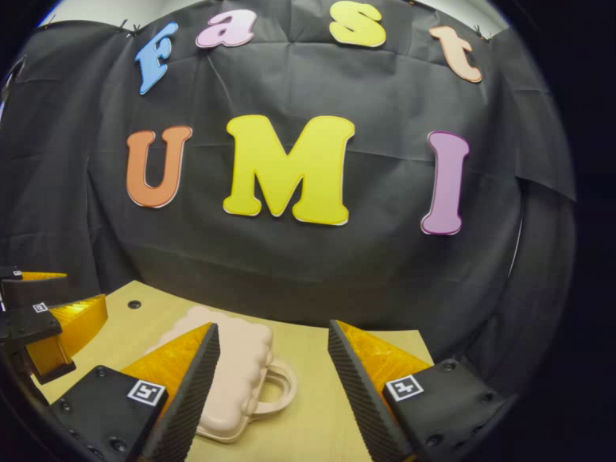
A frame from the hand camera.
<question>Say whether point <366, 338> is located less than 10 inches from the camera that shot this.</question>
<answer>Yes.</answer>
<question>Please tell me whether point <388, 64> or point <178, 260> is farther from the camera.</question>
<answer>point <178, 260></answer>
<question>Could you estimate how far point <330, 76> is from the camera? (in inches) Just the number.</question>
<answer>25.7</answer>
<question>How far is point <194, 234> from where the picture was taken? (in inches) Just the number.</question>
<answer>30.5</answer>
